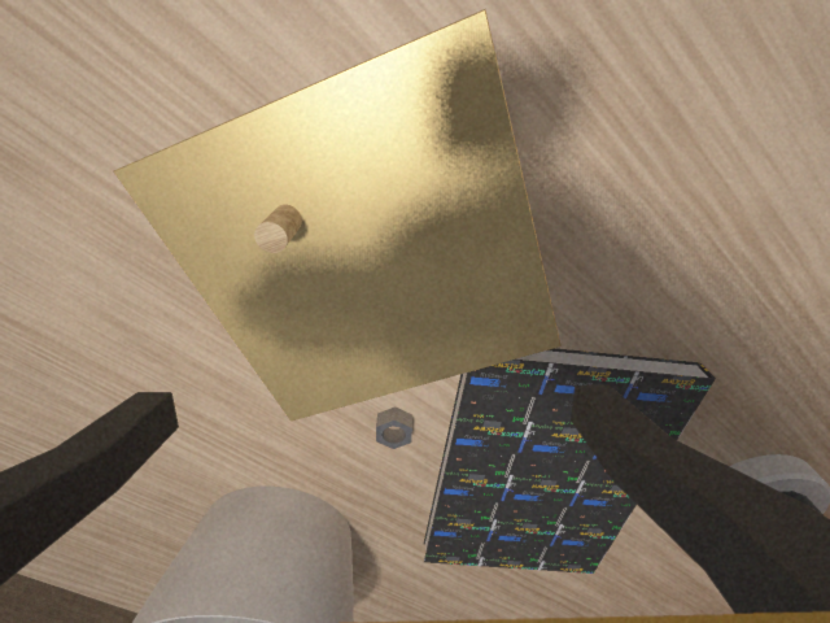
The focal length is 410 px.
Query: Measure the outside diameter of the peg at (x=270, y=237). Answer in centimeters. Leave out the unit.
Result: 1.2
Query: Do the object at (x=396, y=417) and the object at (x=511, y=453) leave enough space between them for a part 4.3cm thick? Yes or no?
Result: no
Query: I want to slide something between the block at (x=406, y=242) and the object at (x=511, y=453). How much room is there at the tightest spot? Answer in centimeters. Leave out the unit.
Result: 2.0
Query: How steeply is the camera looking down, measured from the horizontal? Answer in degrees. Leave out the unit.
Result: 59
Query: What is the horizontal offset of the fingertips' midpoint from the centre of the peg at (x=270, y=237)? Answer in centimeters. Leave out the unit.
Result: 4.9
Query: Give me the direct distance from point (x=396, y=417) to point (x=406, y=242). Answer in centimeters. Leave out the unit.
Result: 15.6
